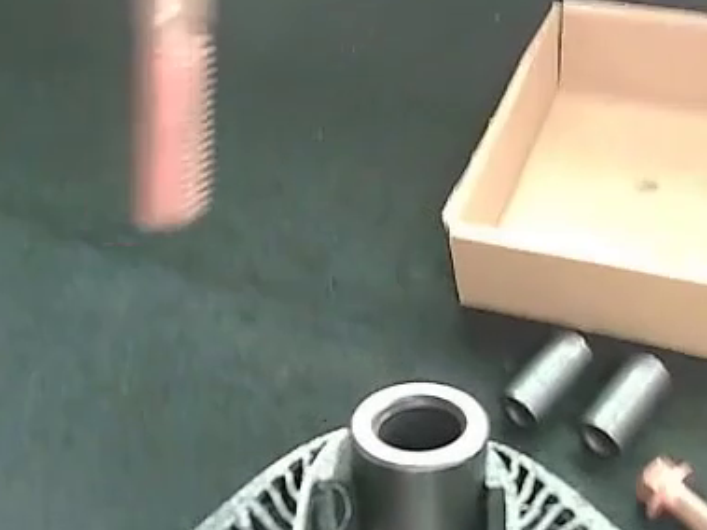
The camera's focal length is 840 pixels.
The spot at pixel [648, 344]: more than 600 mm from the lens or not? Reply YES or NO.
NO

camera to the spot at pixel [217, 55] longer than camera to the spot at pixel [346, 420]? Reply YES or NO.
YES

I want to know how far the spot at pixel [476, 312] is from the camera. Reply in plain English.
Approximately 340 mm.

